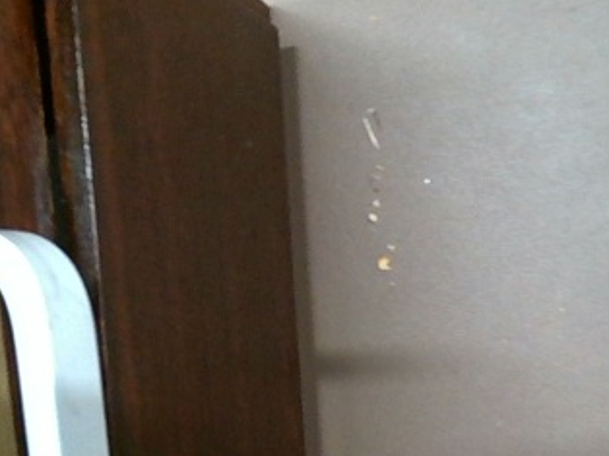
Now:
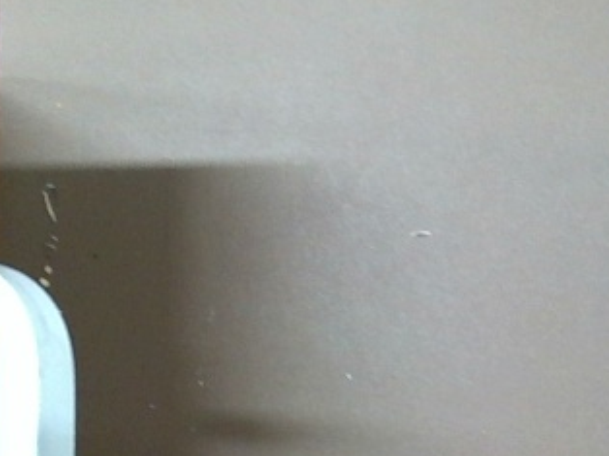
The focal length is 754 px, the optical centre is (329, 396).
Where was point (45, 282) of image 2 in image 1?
[374, 218]
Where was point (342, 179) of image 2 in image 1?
out of view
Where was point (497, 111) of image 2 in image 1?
out of view
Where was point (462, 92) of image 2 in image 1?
out of view
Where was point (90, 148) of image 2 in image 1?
[411, 60]
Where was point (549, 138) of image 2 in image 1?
out of view
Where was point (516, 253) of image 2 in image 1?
out of view
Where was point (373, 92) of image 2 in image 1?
out of view
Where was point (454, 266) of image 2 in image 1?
out of view
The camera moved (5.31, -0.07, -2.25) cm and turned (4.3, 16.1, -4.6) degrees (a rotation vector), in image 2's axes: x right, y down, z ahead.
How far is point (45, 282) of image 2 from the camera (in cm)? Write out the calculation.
Same point in image 1: (374, 218)
Lens distortion: small
Corrected for the turn = (374, 218) rotated by (-4.3, -16.1, 4.6) degrees = (173, 270)
Parallax in x = 173 - 45 = 128 px
Pixels from centre = 173 - 329 = -156 px
Depth = (focal length × move right - pixels from centre × move ahead) / parallax = (754 × 5.31 - (-156) × (-2.25)) / 128 = (4003.74 - 351) / 128 = 3652.74 / 128 = 28.5 cm
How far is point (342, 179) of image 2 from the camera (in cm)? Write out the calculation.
Same point in image 1: out of view, so can't triangulate
Depth by eye ≈ 26.4 cm
